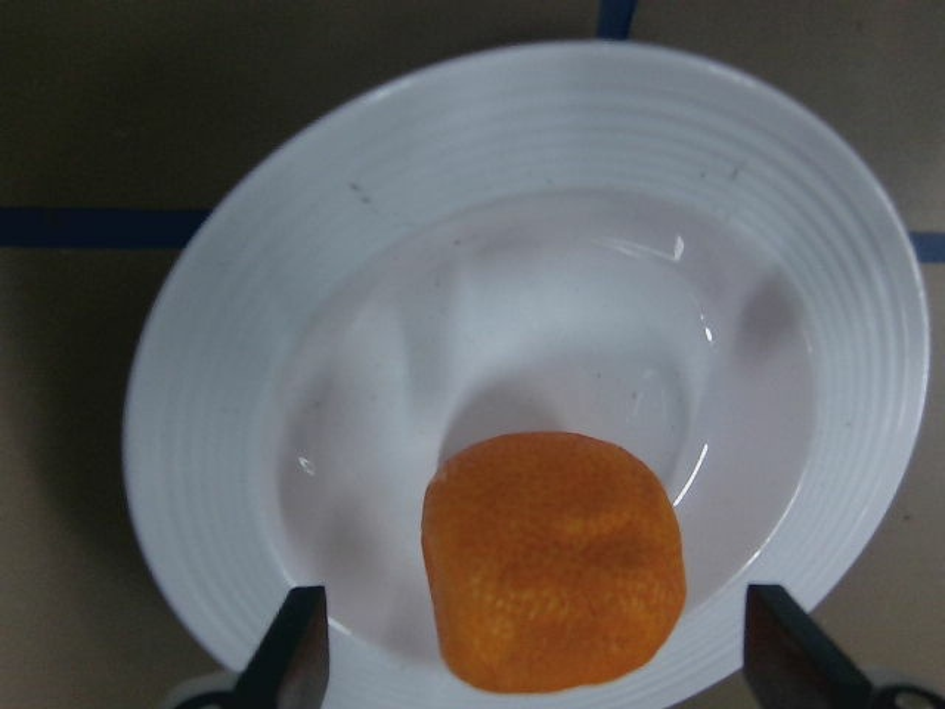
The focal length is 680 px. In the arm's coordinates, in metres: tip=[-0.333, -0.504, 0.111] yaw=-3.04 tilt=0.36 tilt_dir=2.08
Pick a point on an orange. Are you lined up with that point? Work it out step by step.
Orange: pixel (552, 539)
Where the gripper would land: (501, 508)
Gap right in the picture ≈ 0.014 m
Gap up in the picture ≈ -0.008 m
Picture right, in the arm's axes = (cos(yaw), sin(yaw)) = (cos(-3.04), sin(-3.04)) = (-0.995, -0.101)
Picture up, in the arm's axes = (-sin(yaw), cos(yaw)) = (0.101, -0.995)
Move = gap right × picture right + gap up × picture up = 0.014 × (-0.995, -0.101) + (-0.008) × (0.101, -0.995) = (-0.015, 0.007) m
Goal = tip + move = (-0.333, -0.504) + (-0.015, 0.007) = (-0.348, -0.497) m
Distance to move = √((-0.015)² + 0.007²) = 0.017 m
Lined up (within 0.02 m)? 0.017 < 0.02, so yes
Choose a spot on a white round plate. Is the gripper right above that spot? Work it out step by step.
White round plate: pixel (612, 242)
Where the gripper would land: (501, 508)
Gap right in the picture ≈ 0.040 m
Gap up in the picture ≈ 0.065 m
Picture right, in the arm's axes = (cos(yaw), sin(yaw)) = (cos(-3.04), sin(-3.04)) = (-0.995, -0.101)
Picture up, in the arm's axes = (-sin(yaw), cos(yaw)) = (0.101, -0.995)
Move = gap right × picture right + gap up × picture up = 0.040 × (-0.995, -0.101) + 0.065 × (0.101, -0.995) = (-0.033, -0.069) m
Goal = tip + move = (-0.333, -0.504) + (-0.033, -0.069) = (-0.366, -0.573) m
Distance to move = √((-0.033)² + (-0.069)²) = 0.076 m
Lined up (within 0.02 m)? 0.076 ≥ 0.02, so no
